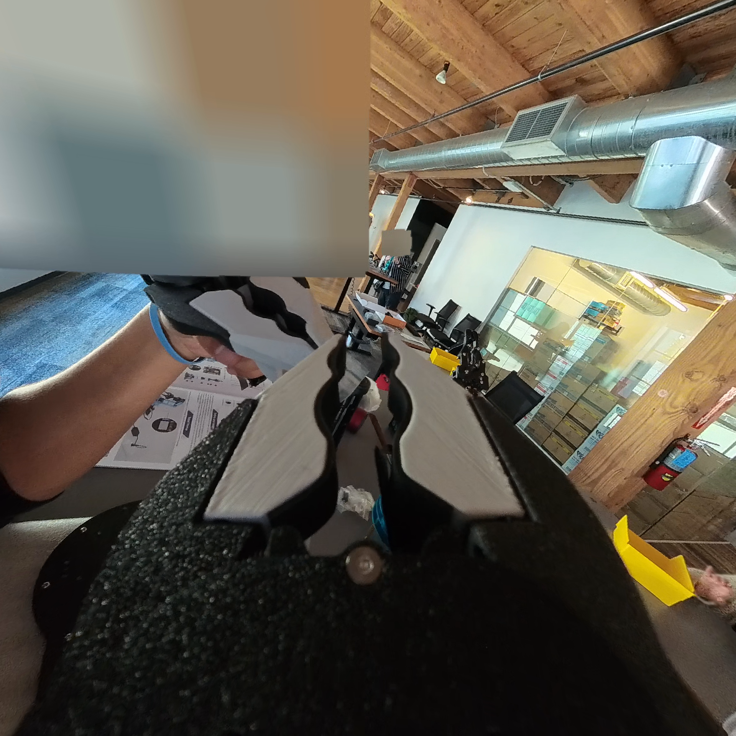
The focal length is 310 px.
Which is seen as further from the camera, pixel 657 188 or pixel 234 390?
pixel 657 188

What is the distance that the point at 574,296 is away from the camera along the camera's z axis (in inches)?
171.58

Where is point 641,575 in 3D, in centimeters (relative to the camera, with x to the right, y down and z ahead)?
(100.2, 76.0, 113.3)

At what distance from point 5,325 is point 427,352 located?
313.9cm

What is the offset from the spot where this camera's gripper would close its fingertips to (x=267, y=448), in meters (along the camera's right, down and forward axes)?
(-0.024, 0.035, -0.075)

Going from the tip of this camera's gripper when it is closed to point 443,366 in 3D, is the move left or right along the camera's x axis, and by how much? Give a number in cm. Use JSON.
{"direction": "right", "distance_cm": 66.7}

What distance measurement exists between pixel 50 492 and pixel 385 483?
42.5 centimetres

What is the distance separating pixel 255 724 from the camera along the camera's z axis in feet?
0.121

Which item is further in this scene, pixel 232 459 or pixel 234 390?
pixel 234 390

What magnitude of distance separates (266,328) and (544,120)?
365.5 centimetres

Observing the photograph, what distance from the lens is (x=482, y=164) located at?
3.775 m

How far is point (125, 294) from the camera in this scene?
9.872ft

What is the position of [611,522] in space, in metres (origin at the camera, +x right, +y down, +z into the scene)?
(1.179, 0.750, 1.496)

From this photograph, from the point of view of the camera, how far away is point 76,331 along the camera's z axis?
2.267 m

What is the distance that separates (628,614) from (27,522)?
0.509 meters

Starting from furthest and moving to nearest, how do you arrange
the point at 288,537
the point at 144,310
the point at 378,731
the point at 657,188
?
the point at 657,188 → the point at 144,310 → the point at 288,537 → the point at 378,731

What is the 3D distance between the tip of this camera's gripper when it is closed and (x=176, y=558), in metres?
0.113

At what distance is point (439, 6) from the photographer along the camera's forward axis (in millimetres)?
2616

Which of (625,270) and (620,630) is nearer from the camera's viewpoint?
(620,630)

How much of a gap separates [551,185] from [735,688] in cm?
563.0

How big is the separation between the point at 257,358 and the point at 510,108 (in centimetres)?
432.0

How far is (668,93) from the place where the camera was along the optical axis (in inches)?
76.75

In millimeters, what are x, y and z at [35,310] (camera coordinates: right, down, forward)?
(-2431, -419, 2257)

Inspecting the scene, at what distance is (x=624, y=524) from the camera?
1.337 m

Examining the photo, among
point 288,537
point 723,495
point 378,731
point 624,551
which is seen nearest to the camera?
point 378,731

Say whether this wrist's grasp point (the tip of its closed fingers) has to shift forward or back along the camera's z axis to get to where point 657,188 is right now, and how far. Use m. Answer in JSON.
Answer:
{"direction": "forward", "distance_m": 1.918}

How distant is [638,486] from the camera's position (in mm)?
2135
